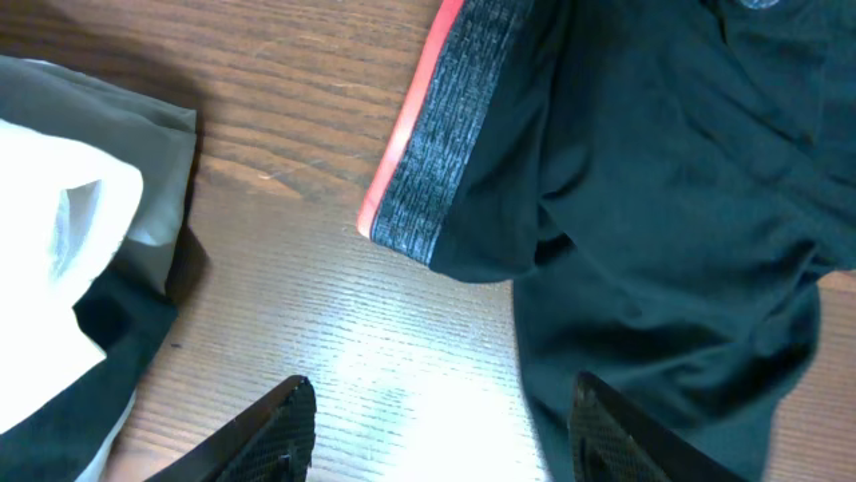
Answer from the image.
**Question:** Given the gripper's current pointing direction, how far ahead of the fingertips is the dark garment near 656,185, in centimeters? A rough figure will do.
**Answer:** 16cm

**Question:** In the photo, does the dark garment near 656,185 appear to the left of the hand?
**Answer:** No

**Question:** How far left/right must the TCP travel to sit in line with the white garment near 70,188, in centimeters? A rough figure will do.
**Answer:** Left 15cm

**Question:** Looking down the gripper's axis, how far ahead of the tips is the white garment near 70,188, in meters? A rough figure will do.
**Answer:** 0.10m

